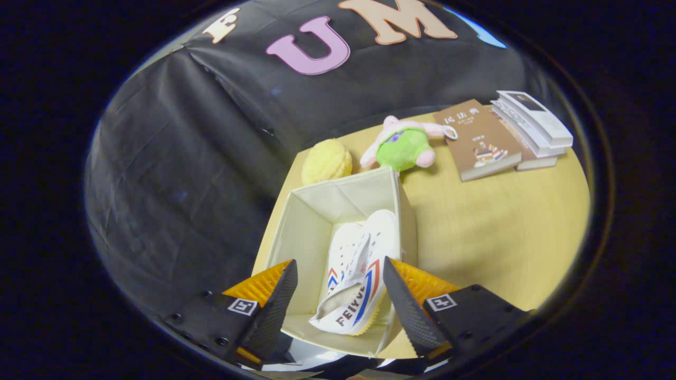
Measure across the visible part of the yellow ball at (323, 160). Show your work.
Actual size ≈ 15.5 cm
Endpoints: (301, 166), (351, 154)
Size in pixels = √((351 − 301)² + (166 − 154)²) = 51 px
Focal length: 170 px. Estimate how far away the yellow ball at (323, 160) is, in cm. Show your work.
Distance = focal length × actual size / size in pixels = 170 × 15.5 / 51 = 51.7 cm
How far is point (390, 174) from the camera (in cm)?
22.6
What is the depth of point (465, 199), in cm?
30.0
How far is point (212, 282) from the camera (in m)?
0.473
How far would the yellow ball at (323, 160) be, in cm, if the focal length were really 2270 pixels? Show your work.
Distance = focal length × actual size / size in pixels = 2270 × 15.5 / 51 = 689.9 cm
